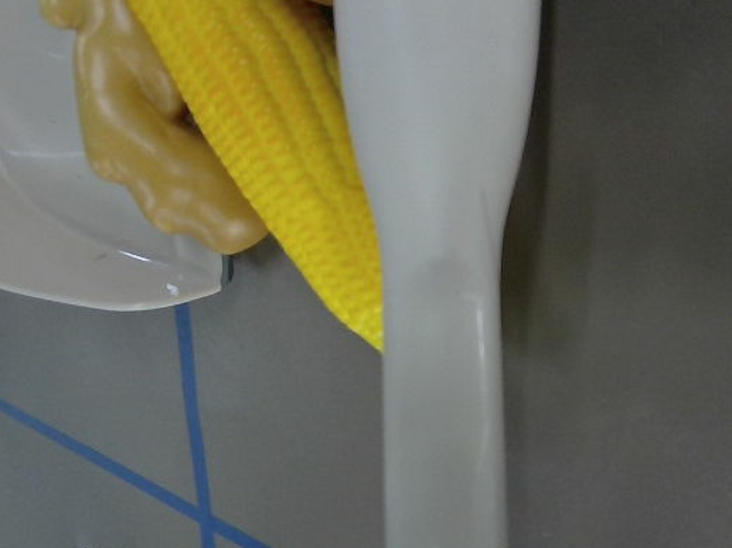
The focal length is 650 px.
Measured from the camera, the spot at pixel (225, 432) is 30.8 centimeters away.
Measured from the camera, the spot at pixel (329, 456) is 26.9 centimeters away.
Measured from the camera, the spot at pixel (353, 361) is 24.6 centimeters away.
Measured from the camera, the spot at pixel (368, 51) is 12.9 centimeters away.
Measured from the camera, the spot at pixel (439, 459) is 12.3 centimeters away.
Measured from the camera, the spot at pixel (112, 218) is 28.1 centimeters away.
